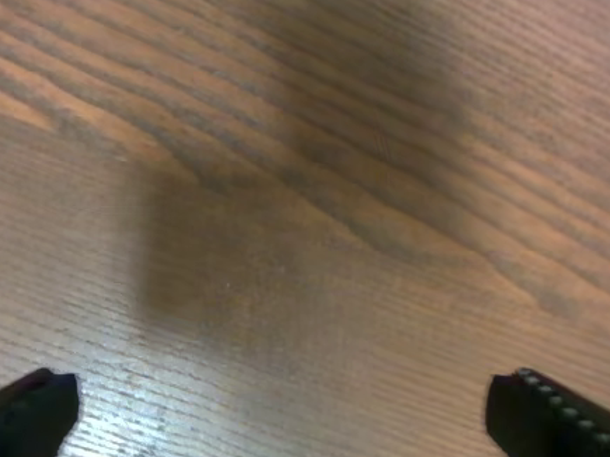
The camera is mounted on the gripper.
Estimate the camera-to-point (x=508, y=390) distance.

Point (x=508, y=390) sits about 0.096 m away.

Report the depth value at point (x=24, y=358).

Looks like 0.170 m.

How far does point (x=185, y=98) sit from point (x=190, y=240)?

About 0.060 m.

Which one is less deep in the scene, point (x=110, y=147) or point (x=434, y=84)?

Point (x=110, y=147), by the look of it.

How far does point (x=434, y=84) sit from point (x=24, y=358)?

roughly 0.210 m

